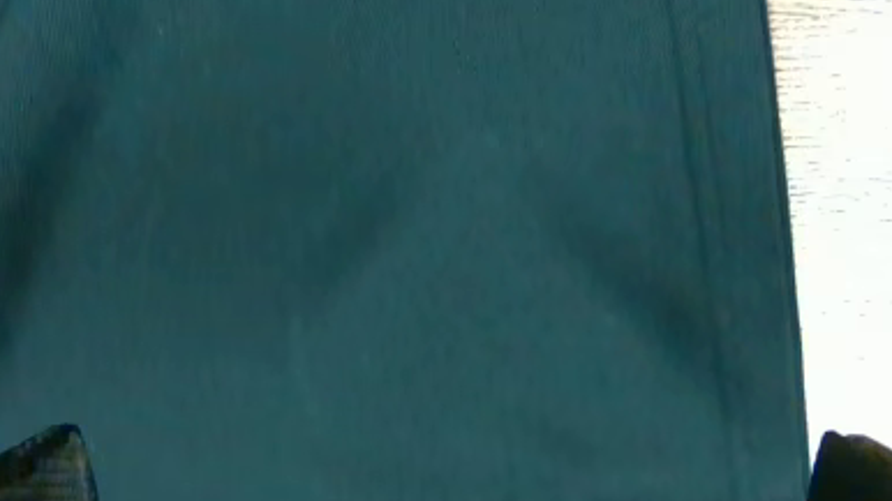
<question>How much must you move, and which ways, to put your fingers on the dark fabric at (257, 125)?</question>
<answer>Left: 53 mm, up: 8 mm, forward: 105 mm</answer>
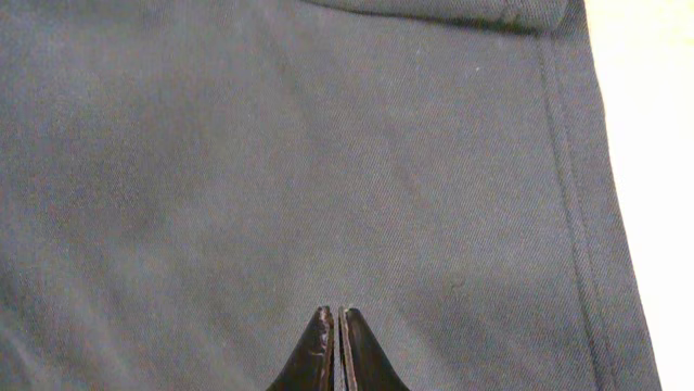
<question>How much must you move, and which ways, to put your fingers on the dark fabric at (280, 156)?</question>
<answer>Left: 27 mm, up: 23 mm, forward: 70 mm</answer>
